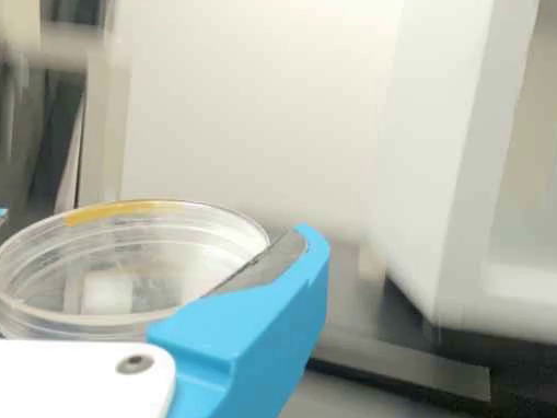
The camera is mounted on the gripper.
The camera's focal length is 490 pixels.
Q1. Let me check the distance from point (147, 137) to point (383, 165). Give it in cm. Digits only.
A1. 71.8

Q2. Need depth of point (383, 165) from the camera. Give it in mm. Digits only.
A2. 628

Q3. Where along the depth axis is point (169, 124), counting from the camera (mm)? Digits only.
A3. 1162

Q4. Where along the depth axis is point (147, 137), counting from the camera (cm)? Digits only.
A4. 117.8

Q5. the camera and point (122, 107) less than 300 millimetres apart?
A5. No.

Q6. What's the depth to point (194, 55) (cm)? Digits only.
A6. 113.4

